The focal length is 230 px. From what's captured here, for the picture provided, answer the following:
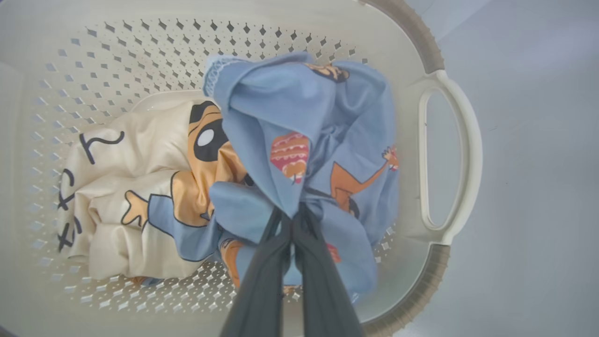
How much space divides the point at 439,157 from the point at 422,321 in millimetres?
200

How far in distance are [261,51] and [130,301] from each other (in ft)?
0.692

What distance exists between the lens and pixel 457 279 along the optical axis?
278 millimetres

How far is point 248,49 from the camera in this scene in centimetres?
19.4

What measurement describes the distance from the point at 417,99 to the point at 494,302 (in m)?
0.325

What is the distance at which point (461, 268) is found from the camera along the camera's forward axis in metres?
0.279

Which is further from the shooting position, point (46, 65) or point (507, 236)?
point (507, 236)

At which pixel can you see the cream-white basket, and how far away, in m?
(450, 155), 0.280 m

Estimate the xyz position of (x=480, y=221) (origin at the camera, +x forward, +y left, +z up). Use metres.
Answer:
(0.285, -0.233, -0.076)

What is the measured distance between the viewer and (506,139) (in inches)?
11.63

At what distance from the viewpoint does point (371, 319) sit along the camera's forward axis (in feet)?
0.422

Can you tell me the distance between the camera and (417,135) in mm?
150

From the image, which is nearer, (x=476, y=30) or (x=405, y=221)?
(x=405, y=221)

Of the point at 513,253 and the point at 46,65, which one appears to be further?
the point at 513,253

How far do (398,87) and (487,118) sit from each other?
222 millimetres

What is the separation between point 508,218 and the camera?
11.56 inches

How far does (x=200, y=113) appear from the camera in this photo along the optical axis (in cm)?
17.4

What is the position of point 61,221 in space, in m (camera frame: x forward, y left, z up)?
(0.159, 0.173, -0.044)
